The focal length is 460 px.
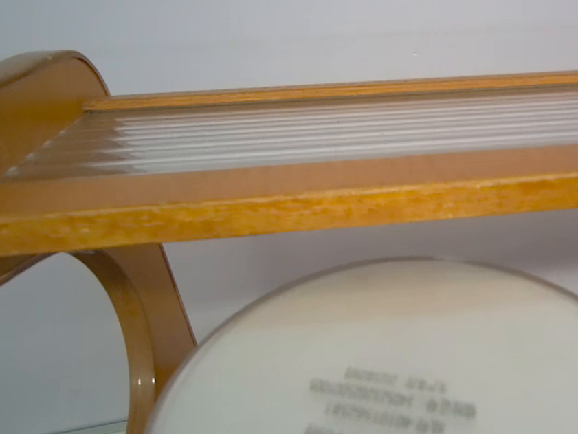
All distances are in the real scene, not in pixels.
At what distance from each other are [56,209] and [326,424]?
75 mm

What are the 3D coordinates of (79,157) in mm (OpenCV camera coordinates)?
(-54, -14, 151)

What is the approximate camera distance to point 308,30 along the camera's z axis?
0.320 metres

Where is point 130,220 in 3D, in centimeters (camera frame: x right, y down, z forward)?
(-3.1, 0.2, 11.2)

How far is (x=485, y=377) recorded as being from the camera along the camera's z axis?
0.238ft

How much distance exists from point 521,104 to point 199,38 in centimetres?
23.2

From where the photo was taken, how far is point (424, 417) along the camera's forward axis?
0.069 metres

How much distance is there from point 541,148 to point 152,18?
0.273 meters

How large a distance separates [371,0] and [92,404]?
0.403 m

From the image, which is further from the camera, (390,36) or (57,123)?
(390,36)

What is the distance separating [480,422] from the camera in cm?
6.6

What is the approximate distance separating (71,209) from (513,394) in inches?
3.79

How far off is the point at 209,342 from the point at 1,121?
0.308 ft

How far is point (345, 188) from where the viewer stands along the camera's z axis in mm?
104

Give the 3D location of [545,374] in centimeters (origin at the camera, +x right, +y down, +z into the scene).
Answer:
(4.4, 2.5, 7.0)

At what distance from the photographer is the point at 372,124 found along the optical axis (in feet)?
0.482

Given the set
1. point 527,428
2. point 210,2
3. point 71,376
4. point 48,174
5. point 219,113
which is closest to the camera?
point 527,428

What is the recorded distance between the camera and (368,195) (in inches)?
4.06

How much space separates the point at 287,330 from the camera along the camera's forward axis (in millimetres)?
91

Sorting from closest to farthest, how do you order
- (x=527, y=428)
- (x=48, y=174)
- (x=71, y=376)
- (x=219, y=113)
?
(x=527, y=428)
(x=48, y=174)
(x=219, y=113)
(x=71, y=376)

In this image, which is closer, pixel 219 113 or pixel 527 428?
pixel 527 428

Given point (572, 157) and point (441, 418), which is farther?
point (572, 157)

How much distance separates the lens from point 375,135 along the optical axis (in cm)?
13.8
